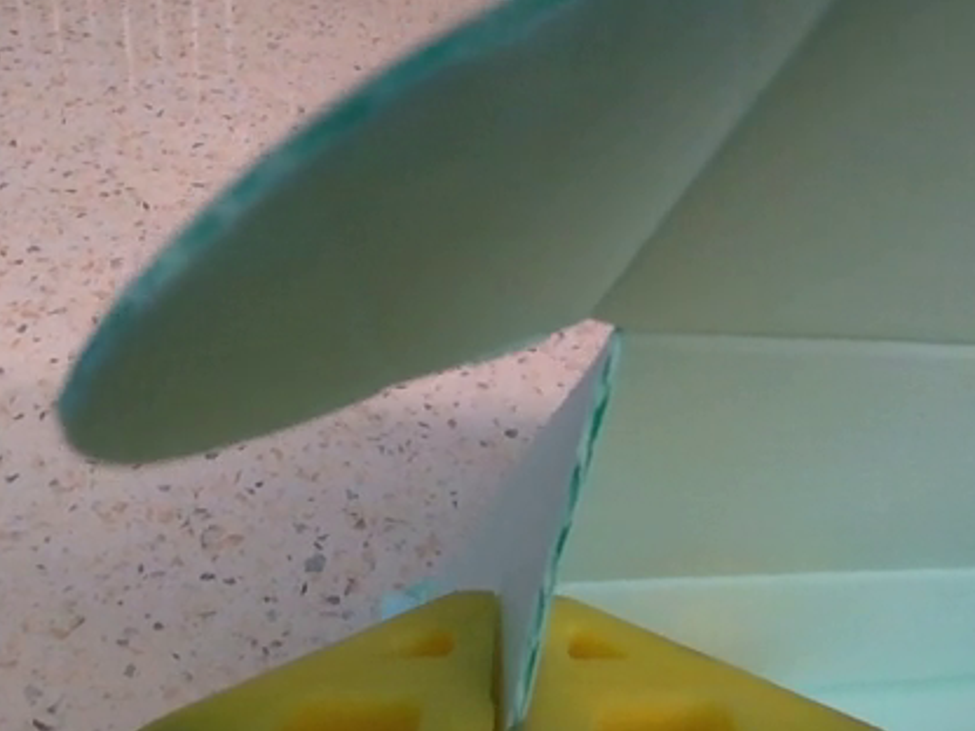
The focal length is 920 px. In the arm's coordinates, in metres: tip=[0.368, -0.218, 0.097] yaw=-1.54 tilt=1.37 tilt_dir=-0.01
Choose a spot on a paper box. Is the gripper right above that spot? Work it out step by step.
Paper box: pixel (882, 160)
Where the gripper would land: (506, 647)
Offset right in the picture ≈ 0.014 m
Offset up in the picture ≈ 0.003 m
Picture right, in the arm's axes = (cos(yaw), sin(yaw)) = (cos(-1.54), sin(-1.54)) = (0.031, -1.000)
Picture up, in the arm's axes = (-sin(yaw), cos(yaw)) = (1.000, 0.031)
Move = offset right * picture right + offset up * picture up = 0.014 * (0.031, -1.000) + 0.003 * (1.000, 0.031) = (0.003, -0.014) m
Goal = tip + move = (0.368, -0.218) + (0.003, -0.014) = (0.371, -0.232) m
Length of the move = sqrt(0.003^2 + (-0.014)^2) = 0.014 m
Lined up (within 0.02 m)? 0.014 < 0.02, so yes
